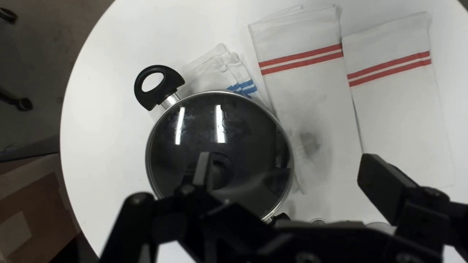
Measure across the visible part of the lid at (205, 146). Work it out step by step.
Real span ≈ 23.9 cm
Opposite edges: (150, 135), (292, 164)
Span in pixels = √((292 - 150)² + (164 - 135)²) = 145 px
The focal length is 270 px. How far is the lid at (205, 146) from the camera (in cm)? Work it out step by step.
Distance from the camera = focal length × real span / span in pixels = 270 × 23.9 / 145 = 44.5 cm
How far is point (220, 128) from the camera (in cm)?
42.6
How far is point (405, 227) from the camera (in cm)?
8.9
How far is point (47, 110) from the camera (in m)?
1.44
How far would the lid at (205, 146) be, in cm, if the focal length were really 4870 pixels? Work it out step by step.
Distance from the camera = focal length × real span / span in pixels = 4870 × 23.9 / 145 = 802.7 cm
